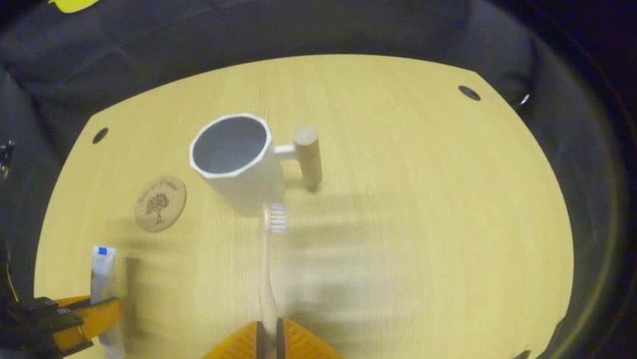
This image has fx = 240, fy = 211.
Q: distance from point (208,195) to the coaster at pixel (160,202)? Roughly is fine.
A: ~8 centimeters.
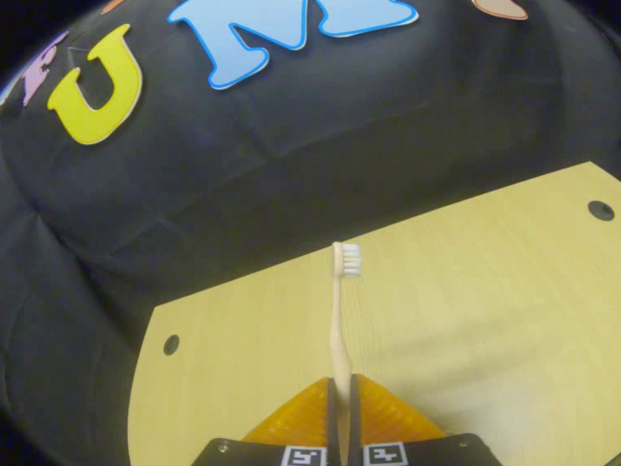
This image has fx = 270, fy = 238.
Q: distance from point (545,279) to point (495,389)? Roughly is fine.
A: ~17 centimeters.
